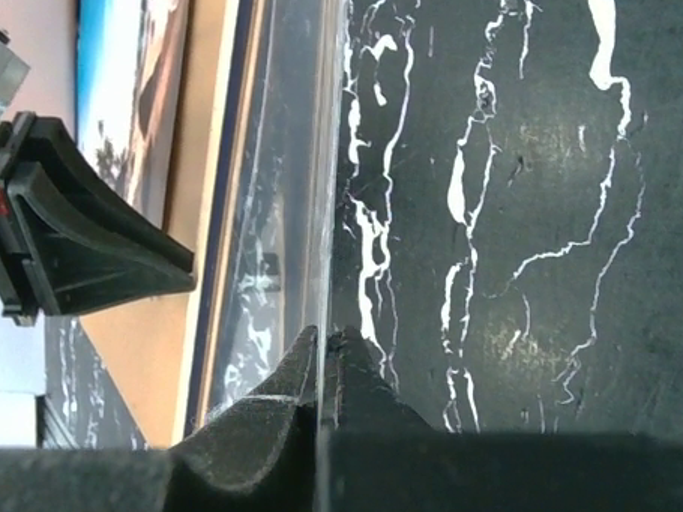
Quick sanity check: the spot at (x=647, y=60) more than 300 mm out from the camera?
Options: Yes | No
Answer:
No
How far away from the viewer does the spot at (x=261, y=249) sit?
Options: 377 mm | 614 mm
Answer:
377 mm
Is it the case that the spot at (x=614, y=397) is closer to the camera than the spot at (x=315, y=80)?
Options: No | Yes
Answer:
Yes
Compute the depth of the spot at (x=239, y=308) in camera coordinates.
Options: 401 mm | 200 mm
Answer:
401 mm
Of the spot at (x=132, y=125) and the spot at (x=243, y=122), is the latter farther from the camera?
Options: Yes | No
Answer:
No
